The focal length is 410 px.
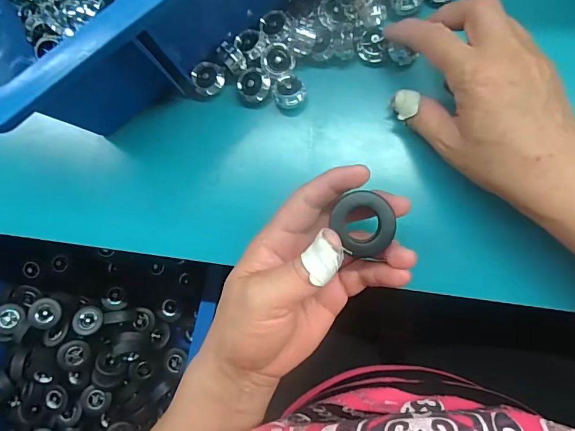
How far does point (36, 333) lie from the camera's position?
0.509 m

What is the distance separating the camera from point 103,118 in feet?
0.994

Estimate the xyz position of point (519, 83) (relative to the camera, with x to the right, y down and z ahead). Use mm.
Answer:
(128, -73, 228)

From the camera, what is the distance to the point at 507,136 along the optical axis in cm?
23.0

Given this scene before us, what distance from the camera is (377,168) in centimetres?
30.4

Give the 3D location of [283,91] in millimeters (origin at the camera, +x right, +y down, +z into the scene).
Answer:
(-3, -92, 307)

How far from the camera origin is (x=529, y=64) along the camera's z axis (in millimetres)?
230

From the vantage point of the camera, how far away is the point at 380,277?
0.804 feet

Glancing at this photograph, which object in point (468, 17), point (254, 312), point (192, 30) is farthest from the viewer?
point (192, 30)

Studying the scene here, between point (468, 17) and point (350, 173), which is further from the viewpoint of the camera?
point (468, 17)

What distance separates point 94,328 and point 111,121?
0.304 m

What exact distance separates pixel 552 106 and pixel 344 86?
0.463 feet

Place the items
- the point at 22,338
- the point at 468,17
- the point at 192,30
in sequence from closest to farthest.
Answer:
the point at 468,17 → the point at 192,30 → the point at 22,338

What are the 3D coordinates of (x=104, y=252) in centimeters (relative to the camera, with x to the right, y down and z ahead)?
(-23.2, 4.7, 52.4)

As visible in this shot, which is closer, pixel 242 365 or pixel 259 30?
pixel 242 365

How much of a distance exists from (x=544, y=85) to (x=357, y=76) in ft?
0.423

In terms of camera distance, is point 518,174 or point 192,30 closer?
point 518,174

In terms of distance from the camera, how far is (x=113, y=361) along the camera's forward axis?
1.649ft

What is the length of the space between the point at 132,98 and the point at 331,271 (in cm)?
18.9

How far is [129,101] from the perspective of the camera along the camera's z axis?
297 mm

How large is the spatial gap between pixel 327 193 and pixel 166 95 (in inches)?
6.23

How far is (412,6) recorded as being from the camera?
1.000ft

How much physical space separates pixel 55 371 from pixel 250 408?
0.368m
